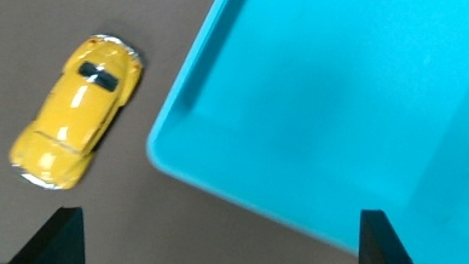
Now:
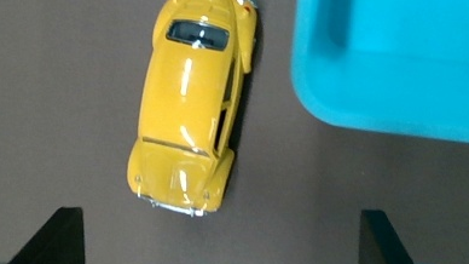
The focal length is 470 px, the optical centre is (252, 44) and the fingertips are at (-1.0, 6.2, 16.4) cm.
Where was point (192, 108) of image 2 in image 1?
[77, 120]
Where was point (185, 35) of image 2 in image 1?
[88, 72]
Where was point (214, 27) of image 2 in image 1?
[110, 74]
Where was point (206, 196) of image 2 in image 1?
[65, 179]
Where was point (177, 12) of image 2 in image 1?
[87, 55]
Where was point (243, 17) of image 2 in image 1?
[132, 72]
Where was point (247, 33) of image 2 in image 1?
[131, 82]
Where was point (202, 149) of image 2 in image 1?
[74, 148]
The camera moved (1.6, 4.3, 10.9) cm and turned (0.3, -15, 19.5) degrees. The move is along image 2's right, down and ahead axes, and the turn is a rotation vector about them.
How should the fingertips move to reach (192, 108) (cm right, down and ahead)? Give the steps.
Same point in image 1: (77, 120)
Lens distortion: small
Without the rotation = (77, 120) rotated by (-0.3, 15, -19.5) degrees = (238, 150)
Parallax in x = 238 - 192 = 46 px
Pixels from centre = 238 - 252 = -14 px
Depth = (focal length * move right - pixels from centre * move ahead) / parallax = (470 * 1.6 - (-14) * 10.9) / 46 = (752 - (-152.6)) / 46 = 904.6 / 46 = 19.7 cm
Right of the camera = (x - centre x) * depth / focal length = (192 - 252) * 19.7 / 470 = -2.5 cm
Down from the camera = (y - centre y) * depth / focal length = (108 - 44) * 19.7 / 470 = 2.7 cm
Offset = (right, down, depth) - fingertips = (-2.5, 2.7, 19.7) - (-1.0, 6.2, 16.4) = (-1.5, -3.5, 3.3) cm
Is that point where the fingertips would close? no
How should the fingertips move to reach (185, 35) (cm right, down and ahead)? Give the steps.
Same point in image 1: (88, 72)
Lens distortion: small
Without the rotation = (88, 72) rotated by (-0.3, 15, -19.5) degrees = (233, 103)
Parallax in y = 103 - 35 = 68 px
Pixels from centre = 103 - 44 = 59 px
Depth = (focal length * move down - pixels from centre * move ahead) / parallax = (470 * 4.3 - 59 * 10.9) / 68 = (2021 - 643.1) / 68 = 1377.9 / 68 = 20.3 cm
Right of the camera = (x - centre x) * depth / focal length = (185 - 252) * 20.3 / 470 = -2.9 cm
Down from the camera = (y - centre y) * depth / focal length = (35 - 44) * 20.3 / 470 = -0.4 cm
Offset = (right, down, depth) - fingertips = (-2.9, -0.4, 20.3) - (-1.0, 6.2, 16.4) = (-1.9, -6.6, 3.9) cm
Is that point where the fingertips would close? no
